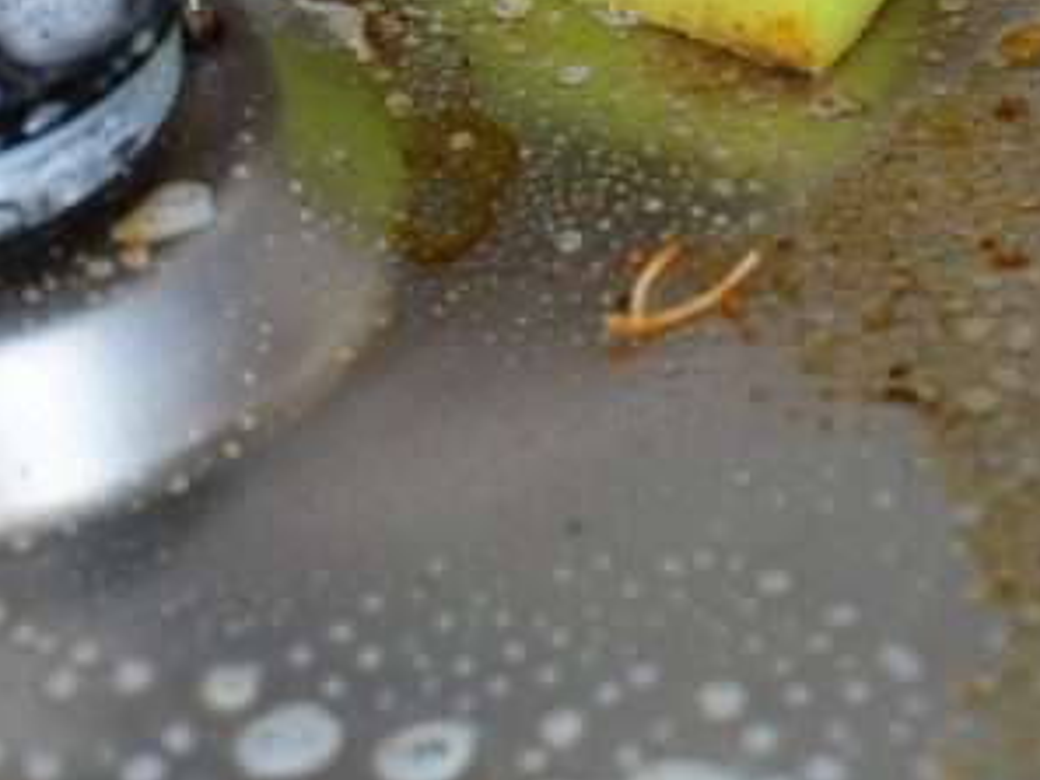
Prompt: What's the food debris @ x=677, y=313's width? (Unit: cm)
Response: 1.1 cm

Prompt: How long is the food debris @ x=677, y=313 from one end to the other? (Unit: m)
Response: Roughly 0.023 m at its longest.

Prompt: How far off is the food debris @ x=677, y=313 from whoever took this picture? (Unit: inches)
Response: 28.3 in from the camera.

